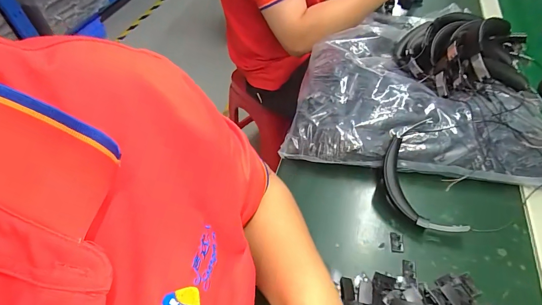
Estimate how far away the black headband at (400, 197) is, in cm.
42.4
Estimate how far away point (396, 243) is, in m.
0.41
